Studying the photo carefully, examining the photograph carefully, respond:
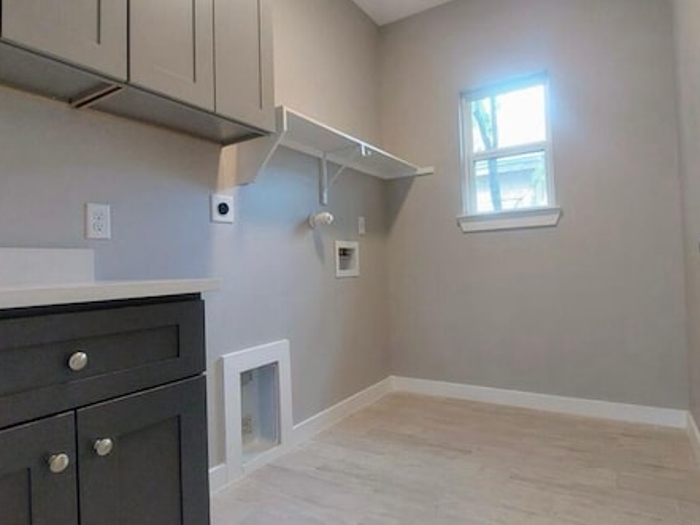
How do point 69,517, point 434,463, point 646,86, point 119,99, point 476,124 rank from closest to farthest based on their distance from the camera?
point 69,517
point 119,99
point 434,463
point 646,86
point 476,124

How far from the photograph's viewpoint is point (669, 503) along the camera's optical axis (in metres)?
1.60

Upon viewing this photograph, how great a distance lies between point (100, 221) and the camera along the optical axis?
4.78ft

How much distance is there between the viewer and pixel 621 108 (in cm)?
244

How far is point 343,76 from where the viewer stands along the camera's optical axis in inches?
110

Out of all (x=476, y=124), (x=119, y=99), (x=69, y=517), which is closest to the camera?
(x=69, y=517)

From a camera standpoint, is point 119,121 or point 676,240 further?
point 676,240

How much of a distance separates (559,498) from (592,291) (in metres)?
1.31

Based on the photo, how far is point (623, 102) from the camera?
7.99 feet

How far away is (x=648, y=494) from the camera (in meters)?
1.67

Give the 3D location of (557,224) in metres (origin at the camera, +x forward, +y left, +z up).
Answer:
(2.64, -1.26, 0.23)

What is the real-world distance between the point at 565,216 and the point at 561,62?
36.5 inches

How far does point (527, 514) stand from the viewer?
5.13 ft

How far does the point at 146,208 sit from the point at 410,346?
6.89ft

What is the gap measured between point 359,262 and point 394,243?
43 centimetres

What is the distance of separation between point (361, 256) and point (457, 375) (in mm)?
1033

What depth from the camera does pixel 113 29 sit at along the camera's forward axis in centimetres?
119

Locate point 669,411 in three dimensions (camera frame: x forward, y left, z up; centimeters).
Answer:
(234, -171, -80)

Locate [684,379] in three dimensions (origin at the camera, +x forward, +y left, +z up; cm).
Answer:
(230, -177, -62)

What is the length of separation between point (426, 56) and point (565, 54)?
3.01ft

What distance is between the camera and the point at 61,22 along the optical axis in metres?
1.08

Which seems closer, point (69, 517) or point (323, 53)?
point (69, 517)
